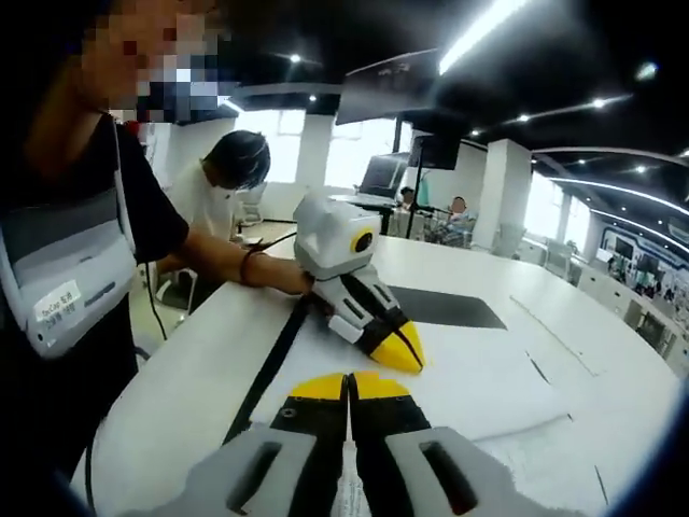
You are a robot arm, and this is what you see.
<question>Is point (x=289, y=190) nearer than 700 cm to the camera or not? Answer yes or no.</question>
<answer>Yes.</answer>
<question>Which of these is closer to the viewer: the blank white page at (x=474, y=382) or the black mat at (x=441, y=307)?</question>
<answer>The blank white page.</answer>
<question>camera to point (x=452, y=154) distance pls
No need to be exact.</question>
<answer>About 165 cm.</answer>
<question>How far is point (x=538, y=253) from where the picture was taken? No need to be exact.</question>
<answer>About 226 cm.</answer>
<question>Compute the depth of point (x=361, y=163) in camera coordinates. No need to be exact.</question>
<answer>About 431 cm.</answer>
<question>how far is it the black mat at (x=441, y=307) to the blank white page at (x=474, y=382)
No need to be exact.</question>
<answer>About 17 cm.</answer>
